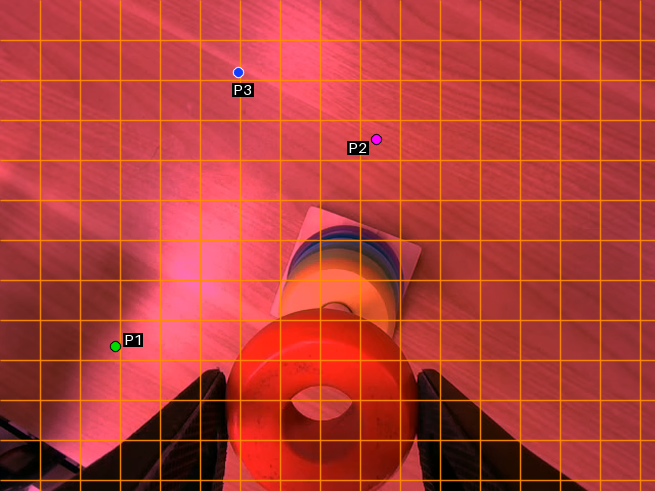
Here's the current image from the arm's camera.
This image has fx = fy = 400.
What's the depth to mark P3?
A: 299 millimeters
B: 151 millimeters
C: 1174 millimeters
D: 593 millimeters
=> A
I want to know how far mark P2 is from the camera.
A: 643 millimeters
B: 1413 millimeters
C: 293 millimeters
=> C
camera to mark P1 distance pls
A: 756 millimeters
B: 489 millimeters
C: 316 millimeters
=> C
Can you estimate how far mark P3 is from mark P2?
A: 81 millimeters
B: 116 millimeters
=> B
